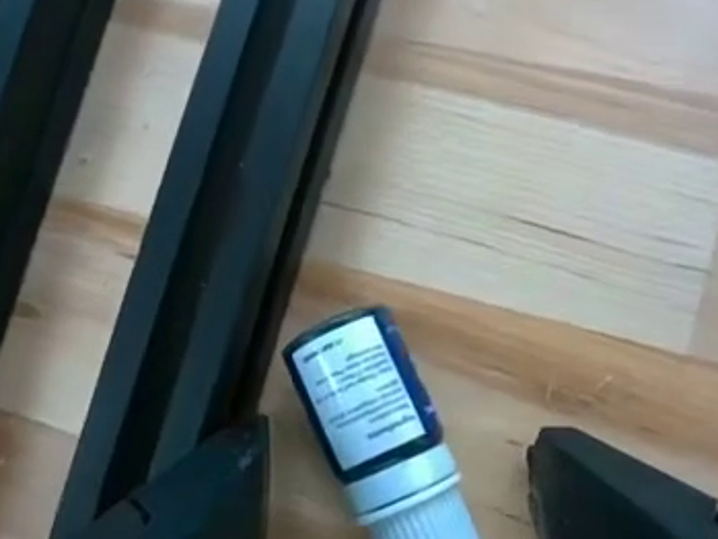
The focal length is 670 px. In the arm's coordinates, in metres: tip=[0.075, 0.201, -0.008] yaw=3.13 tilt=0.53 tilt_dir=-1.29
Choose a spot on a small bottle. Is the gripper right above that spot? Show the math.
Small bottle: pixel (375, 420)
Spot straight below the gripper: (408, 448)
Gap right in the picture ≈ -0.004 m
Gap up in the picture ≈ 0.005 m
Picture right, in the arm's axes = (cos(yaw), sin(yaw)) = (cos(3.13), sin(3.13)) = (-1.000, 0.012)
Picture up, in the arm's axes = (-sin(yaw), cos(yaw)) = (-0.012, -1.000)
Move = gap right * picture right + gap up * picture up = -0.004 * (-1.000, 0.012) + 0.005 * (-0.012, -1.000) = (0.004, -0.005) m
New position = tip + move = (0.075, 0.201) + (0.004, -0.005) = (0.079, 0.196) m
Distance to move = sqrt(0.004^2 + (-0.005)^2) = 0.006 m
Lined up (within 0.02 m)? 0.006 < 0.02, so yes
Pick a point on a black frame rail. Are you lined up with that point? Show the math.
Black frame rail: pixel (223, 225)
Spot straight below the gripper: (408, 448)
Gap right in the picture ≈ -0.028 m
Gap up in the picture ≈ 0.037 m
Picture right, in the arm's axes = (cos(yaw), sin(yaw)) = (cos(3.13), sin(3.13)) = (-1.000, 0.012)
Picture up, in the arm's axes = (-sin(yaw), cos(yaw)) = (-0.012, -1.000)
Move = gap right * picture right + gap up * picture up = -0.028 * (-1.000, 0.012) + 0.037 * (-0.012, -1.000) = (0.028, -0.037) m
New position = tip + move = (0.075, 0.201) + (0.028, -0.037) = (0.103, 0.164) m
Distance to move = sqrt(0.028^2 + (-0.037)^2) = 0.046 m
Lined up (within 0.02 m)? 0.046 >= 0.02, so no
